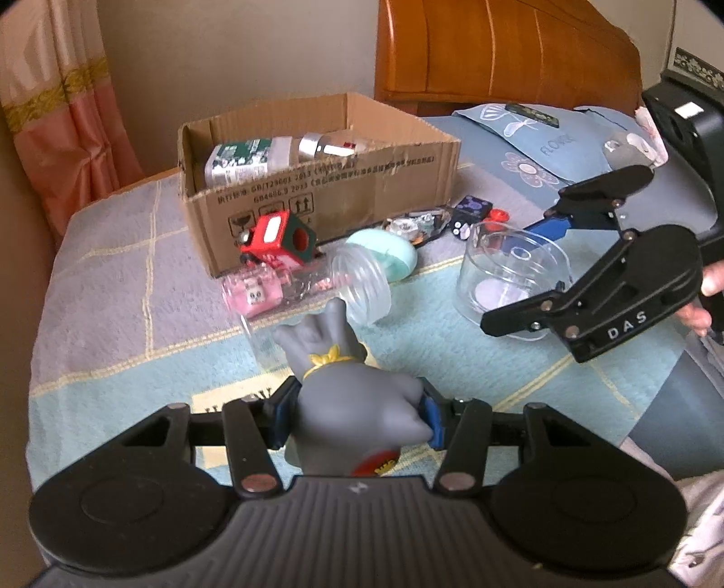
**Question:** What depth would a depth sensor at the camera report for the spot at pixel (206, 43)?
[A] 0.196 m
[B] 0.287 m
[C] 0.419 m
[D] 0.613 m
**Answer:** [D] 0.613 m

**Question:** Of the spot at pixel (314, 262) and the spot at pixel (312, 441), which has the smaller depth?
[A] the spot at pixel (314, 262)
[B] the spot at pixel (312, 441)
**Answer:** [B] the spot at pixel (312, 441)

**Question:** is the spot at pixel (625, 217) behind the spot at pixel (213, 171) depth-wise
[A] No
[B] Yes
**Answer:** [A] No

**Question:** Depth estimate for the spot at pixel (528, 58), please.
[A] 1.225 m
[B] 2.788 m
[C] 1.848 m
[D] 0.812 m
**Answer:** [D] 0.812 m

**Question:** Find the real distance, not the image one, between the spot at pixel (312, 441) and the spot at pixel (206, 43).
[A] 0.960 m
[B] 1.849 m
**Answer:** [A] 0.960 m

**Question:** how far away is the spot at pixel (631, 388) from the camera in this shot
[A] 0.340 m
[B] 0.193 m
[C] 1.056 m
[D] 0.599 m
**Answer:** [B] 0.193 m

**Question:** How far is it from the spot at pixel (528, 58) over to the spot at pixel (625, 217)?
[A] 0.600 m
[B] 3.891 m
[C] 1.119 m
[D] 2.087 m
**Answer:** [C] 1.119 m

